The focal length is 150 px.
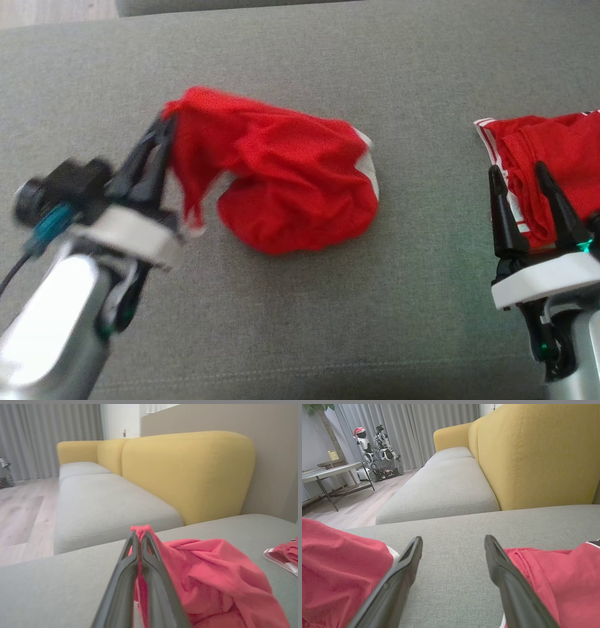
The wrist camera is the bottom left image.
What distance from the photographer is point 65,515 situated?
0.639 metres

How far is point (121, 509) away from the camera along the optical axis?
0.671 metres

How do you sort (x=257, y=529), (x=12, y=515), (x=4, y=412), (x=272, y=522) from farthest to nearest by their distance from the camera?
1. (x=4, y=412)
2. (x=12, y=515)
3. (x=272, y=522)
4. (x=257, y=529)

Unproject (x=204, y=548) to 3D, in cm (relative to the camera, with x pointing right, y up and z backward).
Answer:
(6.2, -3.6, -17.1)

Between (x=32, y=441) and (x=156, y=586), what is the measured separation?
12.447 ft

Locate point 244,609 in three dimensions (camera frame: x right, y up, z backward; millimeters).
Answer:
(89, -87, -139)

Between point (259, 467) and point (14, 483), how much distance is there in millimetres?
3376

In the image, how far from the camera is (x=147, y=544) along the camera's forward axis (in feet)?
0.309

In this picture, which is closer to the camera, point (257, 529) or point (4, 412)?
point (257, 529)

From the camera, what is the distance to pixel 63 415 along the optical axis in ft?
9.348

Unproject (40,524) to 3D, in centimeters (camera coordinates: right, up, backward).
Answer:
(-95.4, -6.8, -126.1)

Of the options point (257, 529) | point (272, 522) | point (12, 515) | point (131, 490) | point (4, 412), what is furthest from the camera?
point (4, 412)

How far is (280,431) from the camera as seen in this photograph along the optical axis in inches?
25.17

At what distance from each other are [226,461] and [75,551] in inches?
25.36

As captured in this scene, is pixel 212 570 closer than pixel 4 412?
Yes

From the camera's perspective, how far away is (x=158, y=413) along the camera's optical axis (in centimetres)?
137.3

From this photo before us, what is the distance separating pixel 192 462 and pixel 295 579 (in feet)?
1.756

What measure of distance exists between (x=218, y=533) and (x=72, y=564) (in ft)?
1.359

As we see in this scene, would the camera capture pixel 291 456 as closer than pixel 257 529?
No

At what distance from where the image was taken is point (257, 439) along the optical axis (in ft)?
2.364

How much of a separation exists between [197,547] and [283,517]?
776 millimetres

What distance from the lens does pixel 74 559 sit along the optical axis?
35.7 cm

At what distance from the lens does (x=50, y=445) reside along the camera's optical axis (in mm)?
2922
